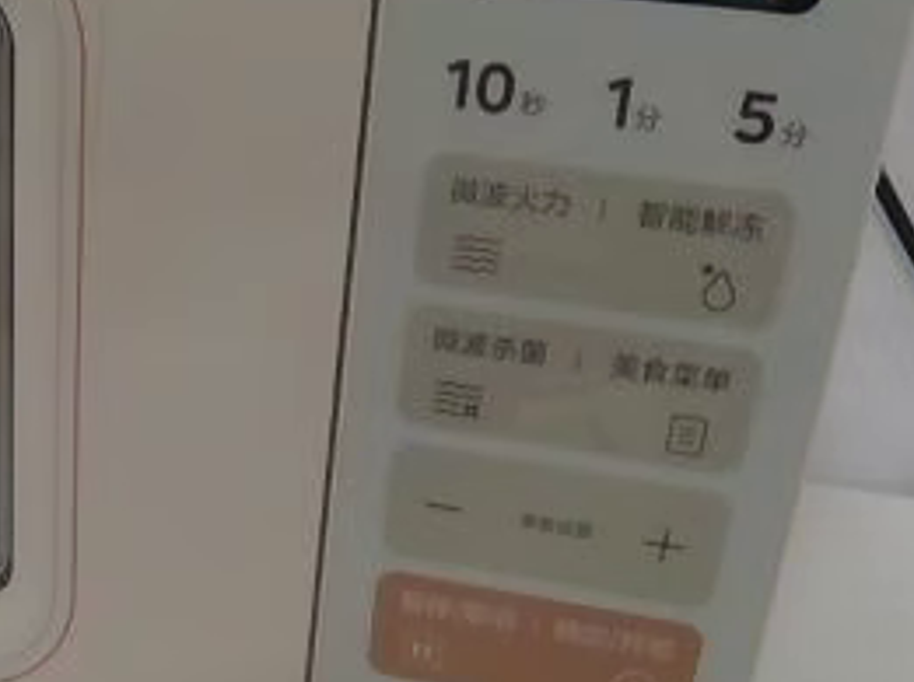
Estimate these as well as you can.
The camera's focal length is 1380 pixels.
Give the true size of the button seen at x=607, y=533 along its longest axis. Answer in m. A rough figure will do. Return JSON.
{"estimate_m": 0.06}
